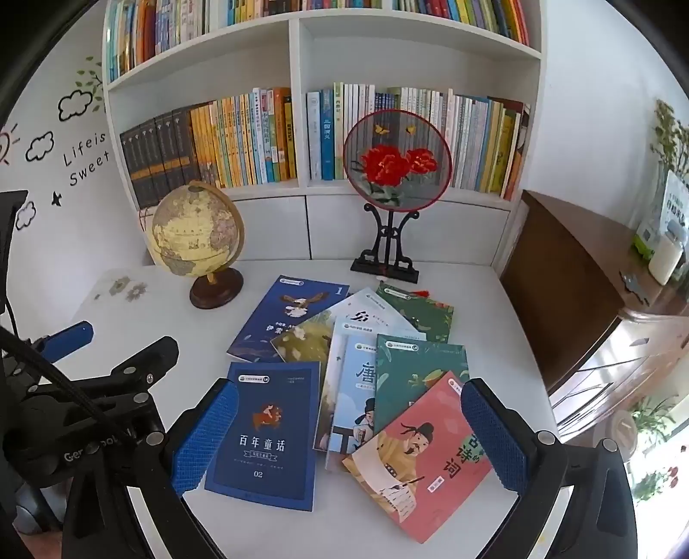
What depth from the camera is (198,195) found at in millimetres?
393

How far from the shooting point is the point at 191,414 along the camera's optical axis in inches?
3.13

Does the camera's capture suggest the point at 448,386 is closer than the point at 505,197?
Yes

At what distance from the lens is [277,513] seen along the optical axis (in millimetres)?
267

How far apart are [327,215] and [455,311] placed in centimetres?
34.9

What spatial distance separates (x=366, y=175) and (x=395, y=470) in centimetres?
50.2

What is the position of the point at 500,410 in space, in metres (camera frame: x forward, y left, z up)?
(0.081, -0.056, -0.039)

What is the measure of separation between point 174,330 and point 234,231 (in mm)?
258

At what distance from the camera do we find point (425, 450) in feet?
1.047

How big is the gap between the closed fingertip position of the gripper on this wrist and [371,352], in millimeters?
295

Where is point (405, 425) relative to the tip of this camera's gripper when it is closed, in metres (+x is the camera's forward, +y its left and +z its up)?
(0.211, -0.080, -0.134)

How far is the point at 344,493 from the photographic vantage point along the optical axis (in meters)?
0.292

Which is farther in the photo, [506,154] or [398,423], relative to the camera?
[506,154]

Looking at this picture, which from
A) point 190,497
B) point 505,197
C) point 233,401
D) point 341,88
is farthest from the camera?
point 505,197

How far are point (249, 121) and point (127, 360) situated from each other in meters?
0.553

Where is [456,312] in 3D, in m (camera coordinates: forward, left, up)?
(0.526, -0.229, -0.016)

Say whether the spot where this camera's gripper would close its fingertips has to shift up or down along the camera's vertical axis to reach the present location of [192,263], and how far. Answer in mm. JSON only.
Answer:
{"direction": "up", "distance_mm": 112}

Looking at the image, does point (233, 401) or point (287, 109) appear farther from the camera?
point (287, 109)

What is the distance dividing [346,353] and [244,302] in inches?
10.83

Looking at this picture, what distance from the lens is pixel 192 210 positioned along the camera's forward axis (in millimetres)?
383

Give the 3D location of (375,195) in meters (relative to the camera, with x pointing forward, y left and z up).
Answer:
(0.492, -0.054, 0.218)

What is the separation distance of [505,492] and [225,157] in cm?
84.2

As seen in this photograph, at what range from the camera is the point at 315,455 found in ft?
1.046

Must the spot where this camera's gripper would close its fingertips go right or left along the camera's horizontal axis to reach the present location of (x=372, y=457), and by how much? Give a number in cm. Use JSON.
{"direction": "right", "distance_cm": 3.1}

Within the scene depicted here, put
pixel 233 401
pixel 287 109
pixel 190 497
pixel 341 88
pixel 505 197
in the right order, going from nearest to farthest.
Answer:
pixel 233 401
pixel 190 497
pixel 341 88
pixel 287 109
pixel 505 197

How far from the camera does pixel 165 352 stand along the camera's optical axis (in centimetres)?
12.5

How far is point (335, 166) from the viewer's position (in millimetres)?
527
